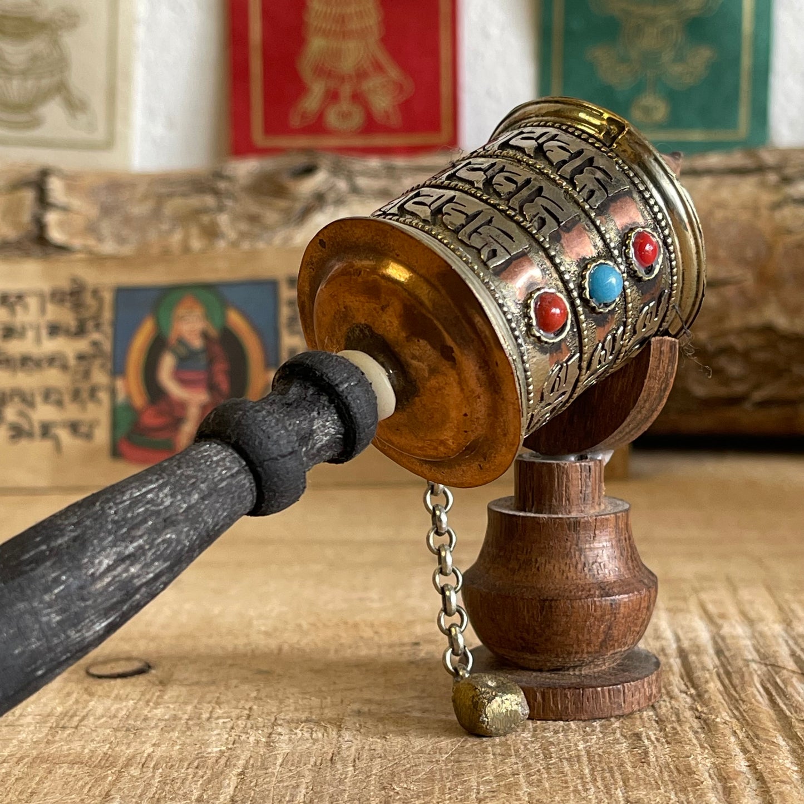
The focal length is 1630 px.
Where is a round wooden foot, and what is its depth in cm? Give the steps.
Pixel: (583, 686)
Endpoints: (472, 670), (660, 690)
Span in pixels = sqrt((660 - 472)^2 + (690 - 670)^2) = 189 px
Physical span ≈ 3.9 cm
Depth = focal length * physical span / span in pixels = 1630 * 3.9 / 189 = 33.6 cm
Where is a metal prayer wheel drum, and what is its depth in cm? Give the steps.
Pixel: (507, 285)
Endpoints: (375, 439), (668, 169)
Span in pixels = sqrt((668 - 375)^2 + (439 - 169)^2) = 398 px
Physical span ≈ 7.8 cm
Depth = focal length * physical span / span in pixels = 1630 * 7.8 / 398 = 31.9 cm
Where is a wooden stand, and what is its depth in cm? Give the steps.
Pixel: (572, 560)
Endpoints: (547, 717), (653, 341)
Span in pixels = sqrt((653 - 547)^2 + (717 - 341)^2) = 391 px
Physical span ≈ 8.2 cm
Depth = focal length * physical span / span in pixels = 1630 * 8.2 / 391 = 34.2 cm
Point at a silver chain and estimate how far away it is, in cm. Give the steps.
Pixel: (447, 588)
Endpoints: (431, 481), (460, 677)
Span in pixels = sqrt((460 - 431)^2 + (677 - 481)^2) = 198 px
Physical span ≈ 4.2 cm
Depth = focal length * physical span / span in pixels = 1630 * 4.2 / 198 = 34.6 cm
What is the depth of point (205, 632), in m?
0.40
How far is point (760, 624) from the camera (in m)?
0.40
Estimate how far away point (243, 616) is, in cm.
41.5
